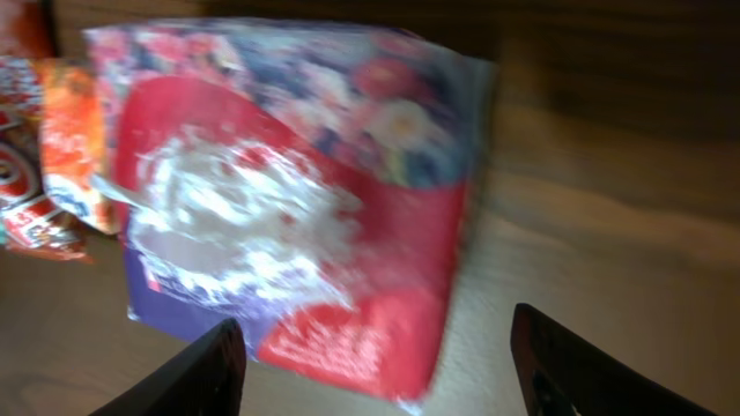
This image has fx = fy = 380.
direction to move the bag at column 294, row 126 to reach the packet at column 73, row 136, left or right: left
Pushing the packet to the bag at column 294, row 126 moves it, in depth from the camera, closer
